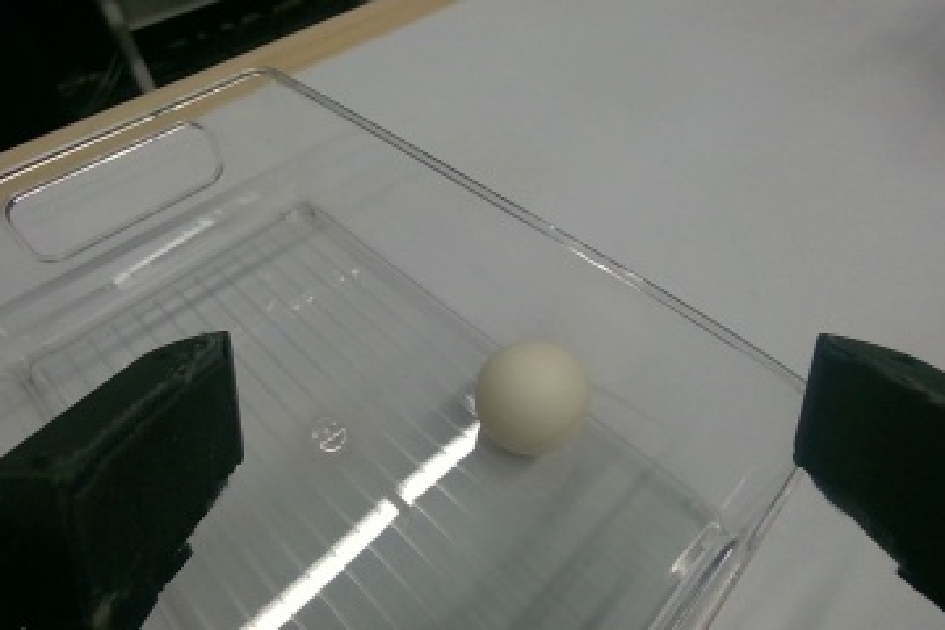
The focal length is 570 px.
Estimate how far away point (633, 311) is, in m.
0.267
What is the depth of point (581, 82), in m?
0.394
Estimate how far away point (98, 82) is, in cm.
150.1
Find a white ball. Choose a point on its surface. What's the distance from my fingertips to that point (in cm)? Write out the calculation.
Where the fingertips would meet: pixel (515, 353), depth: about 11.4 cm
White ball: pixel (531, 387), depth: about 19.8 cm
Forward = object depth - fingertip depth = 19.8 - 11.4 = 8.4 cm
Right of the fingertips: about 1.3 cm
Down from the fingertips: about 1.7 cm
Total distance = sqrt(forward^2 + right^2 + down^2) = sqrt(8.4^2 + 1.3^2 + 1.7^2) = 8.7 cm
